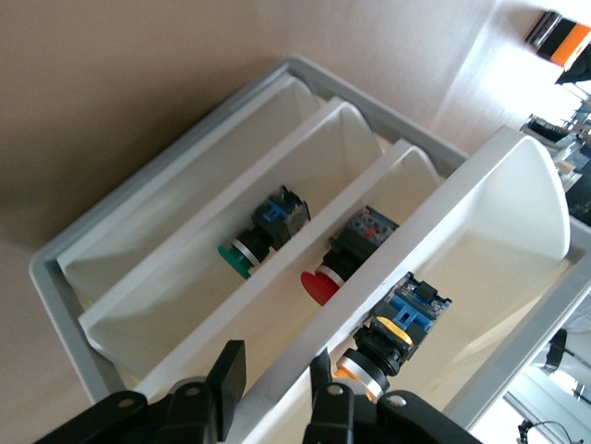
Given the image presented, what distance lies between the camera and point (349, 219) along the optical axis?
26.6 cm

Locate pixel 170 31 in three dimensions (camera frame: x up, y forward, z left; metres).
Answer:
(0.134, 0.246, 0.089)

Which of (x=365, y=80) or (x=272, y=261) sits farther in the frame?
(x=365, y=80)

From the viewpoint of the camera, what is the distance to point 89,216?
0.288 meters

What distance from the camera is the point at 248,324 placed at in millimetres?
250

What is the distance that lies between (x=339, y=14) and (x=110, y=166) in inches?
9.89

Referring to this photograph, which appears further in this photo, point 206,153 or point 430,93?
point 430,93

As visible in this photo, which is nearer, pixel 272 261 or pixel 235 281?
pixel 272 261

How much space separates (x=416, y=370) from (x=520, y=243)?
0.122 metres

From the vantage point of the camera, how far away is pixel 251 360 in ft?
0.949

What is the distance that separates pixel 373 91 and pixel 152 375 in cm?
41.3

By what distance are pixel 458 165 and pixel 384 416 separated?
0.190 metres

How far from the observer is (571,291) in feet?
0.670

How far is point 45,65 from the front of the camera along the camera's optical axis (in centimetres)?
21.0

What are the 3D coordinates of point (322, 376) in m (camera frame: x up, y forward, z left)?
(-0.054, 0.129, -0.009)

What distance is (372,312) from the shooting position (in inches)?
7.25

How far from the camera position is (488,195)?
8.69 inches
